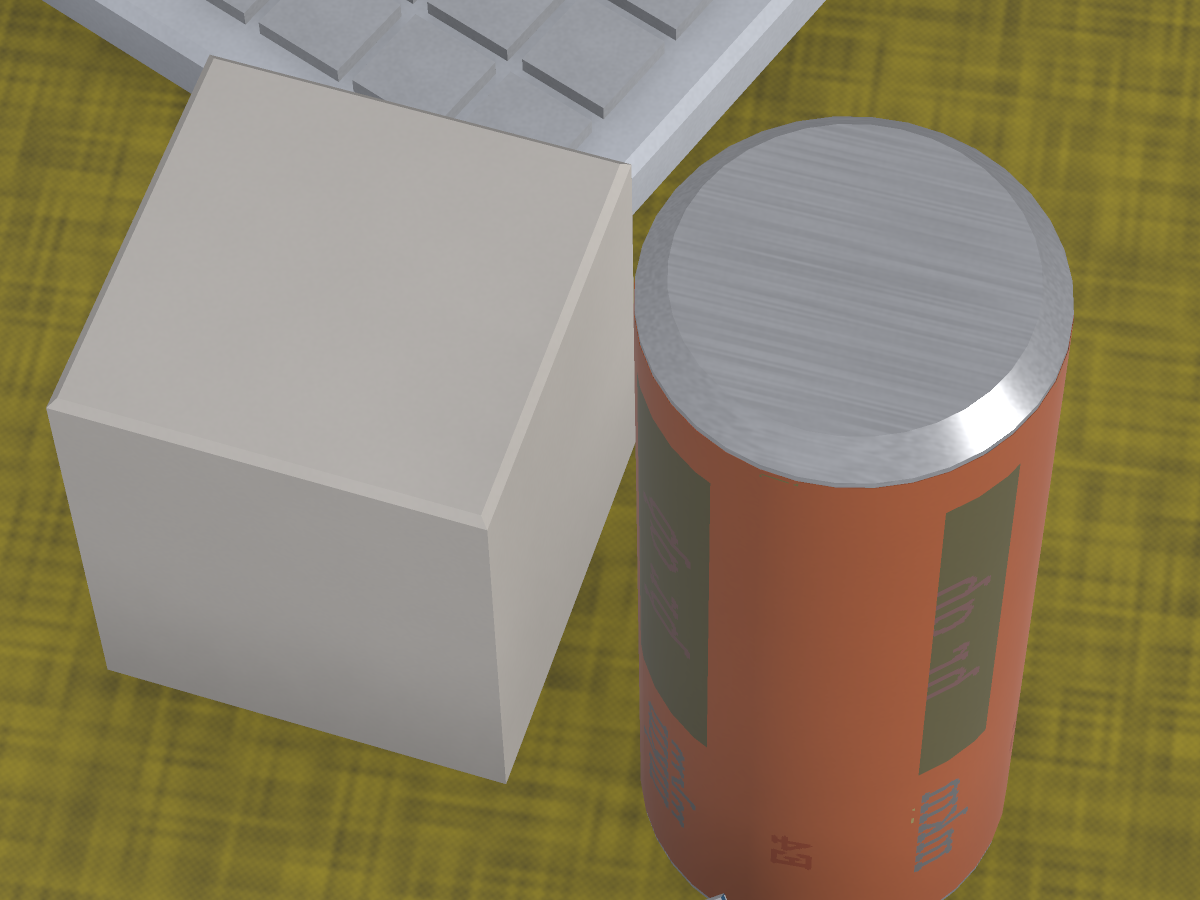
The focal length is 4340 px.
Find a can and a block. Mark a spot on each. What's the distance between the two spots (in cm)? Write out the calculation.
Can: pixel (840, 505), depth ≈ 51.4 cm
Block: pixel (353, 414), depth ≈ 57.9 cm
Gap across the image ≈ 6.2 cm
Depth gap = 57.9 - 51.4 = 6.5 cm
Total distance = sqrt(gap across the image^2 + depth gap^2) = sqrt(6.2^2 + 6.5^2) = 9.0 cm
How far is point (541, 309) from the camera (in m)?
0.59
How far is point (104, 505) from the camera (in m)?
0.60
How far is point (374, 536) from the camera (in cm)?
58.2
